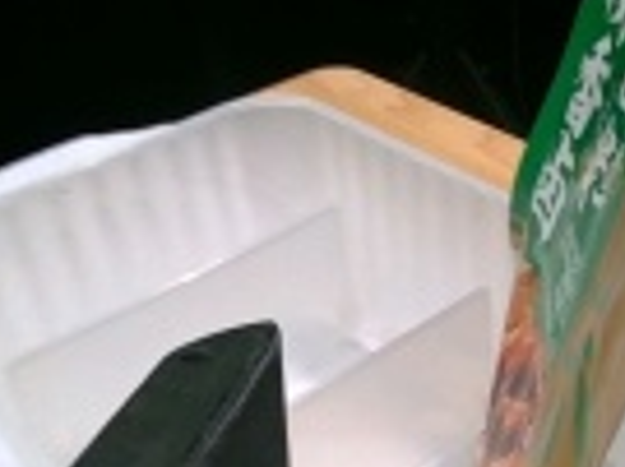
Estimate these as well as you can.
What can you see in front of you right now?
I see the inside of a white container with ribbed walls and pale upright panels, a dark blocky object at the bottom of the view, and part of a green printed package on the right.
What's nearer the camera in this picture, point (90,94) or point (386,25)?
point (90,94)
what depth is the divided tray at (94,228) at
~0.351m
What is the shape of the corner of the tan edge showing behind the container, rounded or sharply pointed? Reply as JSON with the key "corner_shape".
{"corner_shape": "rounded"}
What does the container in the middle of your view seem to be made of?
It seems to be made of plastic.
